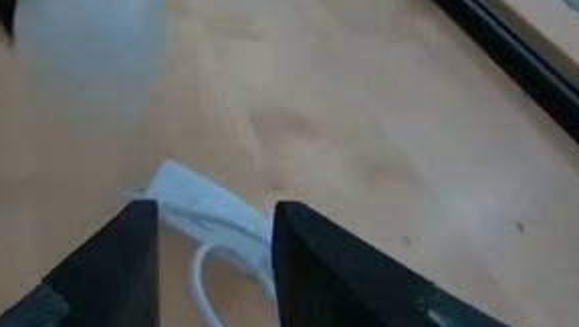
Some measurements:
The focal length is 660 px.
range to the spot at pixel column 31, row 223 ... 29.6 centimetres
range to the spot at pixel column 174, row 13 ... 46.5 centimetres
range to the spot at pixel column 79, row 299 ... 7.0 centimetres
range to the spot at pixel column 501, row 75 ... 51.8 centimetres
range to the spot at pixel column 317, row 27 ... 50.2 centimetres
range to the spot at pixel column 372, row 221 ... 36.2 centimetres
